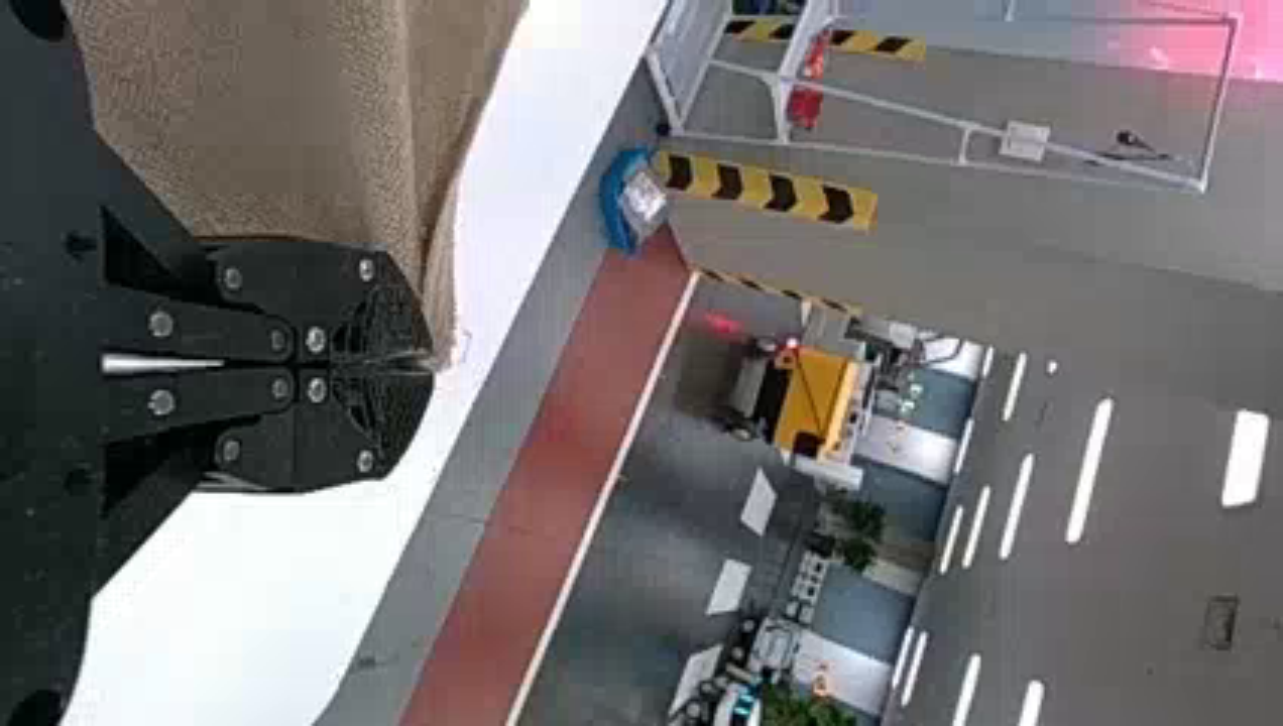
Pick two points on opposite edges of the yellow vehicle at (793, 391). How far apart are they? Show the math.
Real size: about 67.4 cm
Opposite edges: (777, 441), (807, 350)
Apparent size = sqrt((807 - 777)^2 + (441 - 350)^2) = 96 px
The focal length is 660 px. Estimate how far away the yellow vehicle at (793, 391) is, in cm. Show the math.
Depth = focal length * real size / apparent size = 660 * 67.4 / 96 = 463.4 cm
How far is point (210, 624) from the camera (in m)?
0.281
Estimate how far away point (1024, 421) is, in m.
8.990
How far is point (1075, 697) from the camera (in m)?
4.407
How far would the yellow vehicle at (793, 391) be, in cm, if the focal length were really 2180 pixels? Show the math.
Depth = focal length * real size / apparent size = 2180 * 67.4 / 96 = 1530.5 cm
